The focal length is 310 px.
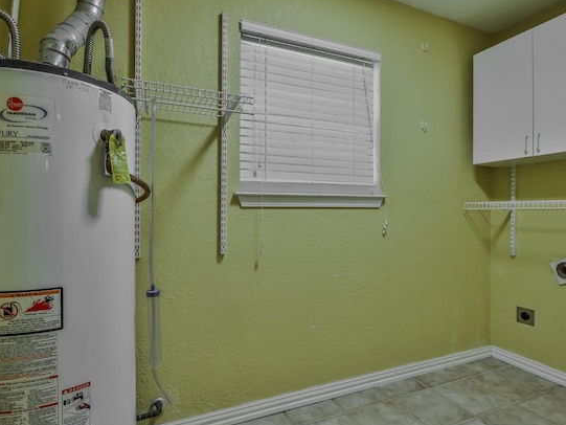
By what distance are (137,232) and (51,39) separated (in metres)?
0.76

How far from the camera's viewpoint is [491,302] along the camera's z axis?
92.2 inches

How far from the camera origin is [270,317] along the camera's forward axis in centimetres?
166

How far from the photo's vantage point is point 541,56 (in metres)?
1.80

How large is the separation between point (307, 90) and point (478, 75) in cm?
130

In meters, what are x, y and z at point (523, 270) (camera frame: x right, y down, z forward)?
(1.66, 0.40, 2.16)

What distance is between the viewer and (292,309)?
1.71 meters

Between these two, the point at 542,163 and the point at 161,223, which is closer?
the point at 161,223

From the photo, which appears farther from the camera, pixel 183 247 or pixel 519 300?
pixel 519 300

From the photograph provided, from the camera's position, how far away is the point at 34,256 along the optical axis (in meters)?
0.81

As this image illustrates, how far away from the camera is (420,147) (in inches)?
81.2

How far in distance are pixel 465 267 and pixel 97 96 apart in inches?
93.8

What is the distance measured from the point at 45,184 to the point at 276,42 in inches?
53.1

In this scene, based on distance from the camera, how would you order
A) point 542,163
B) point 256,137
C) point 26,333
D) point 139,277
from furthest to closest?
point 542,163
point 256,137
point 139,277
point 26,333

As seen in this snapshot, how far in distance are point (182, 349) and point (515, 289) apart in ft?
7.35

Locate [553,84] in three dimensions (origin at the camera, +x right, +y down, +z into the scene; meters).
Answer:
(1.51, -0.72, 1.75)

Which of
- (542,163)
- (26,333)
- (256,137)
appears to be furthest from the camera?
(542,163)

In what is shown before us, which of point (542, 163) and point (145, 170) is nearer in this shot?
point (145, 170)

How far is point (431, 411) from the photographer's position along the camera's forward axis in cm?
165

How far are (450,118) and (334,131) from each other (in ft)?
3.08

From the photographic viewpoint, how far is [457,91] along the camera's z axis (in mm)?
2199

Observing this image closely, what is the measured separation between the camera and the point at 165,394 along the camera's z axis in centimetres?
143

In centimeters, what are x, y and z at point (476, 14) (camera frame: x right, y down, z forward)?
(130, -133, 209)
